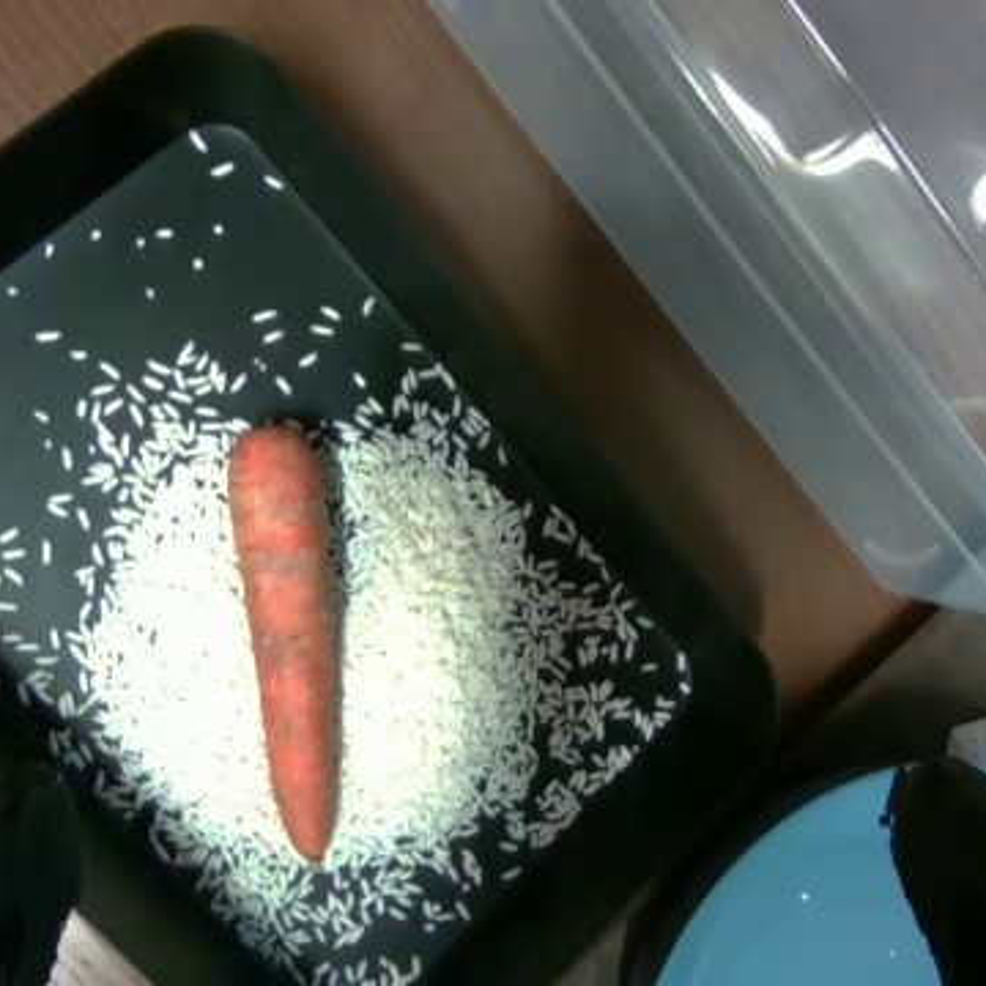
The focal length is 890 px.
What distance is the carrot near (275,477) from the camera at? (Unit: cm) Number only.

25

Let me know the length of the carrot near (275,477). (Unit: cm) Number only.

13

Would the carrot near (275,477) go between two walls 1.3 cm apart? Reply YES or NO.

NO.

